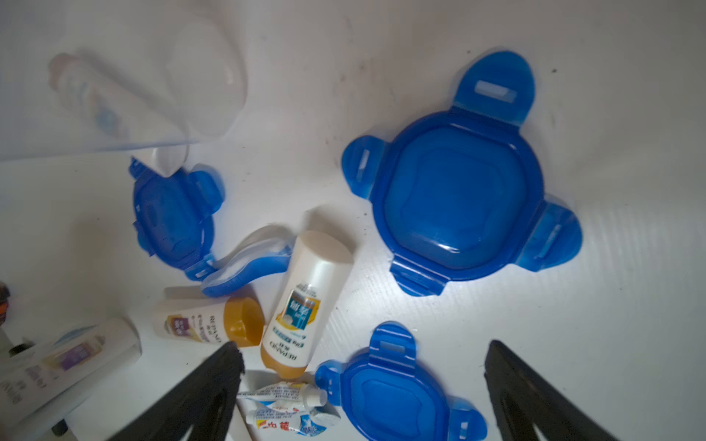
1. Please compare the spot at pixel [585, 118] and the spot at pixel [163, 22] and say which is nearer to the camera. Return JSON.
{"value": "spot at pixel [585, 118]"}
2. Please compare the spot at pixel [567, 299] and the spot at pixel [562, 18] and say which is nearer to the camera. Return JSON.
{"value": "spot at pixel [562, 18]"}
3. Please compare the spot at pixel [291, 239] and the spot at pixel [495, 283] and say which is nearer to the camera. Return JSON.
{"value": "spot at pixel [495, 283]"}
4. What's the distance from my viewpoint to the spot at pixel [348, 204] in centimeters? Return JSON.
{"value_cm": 16.6}
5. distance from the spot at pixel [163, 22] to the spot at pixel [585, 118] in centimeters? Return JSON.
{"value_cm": 26.7}
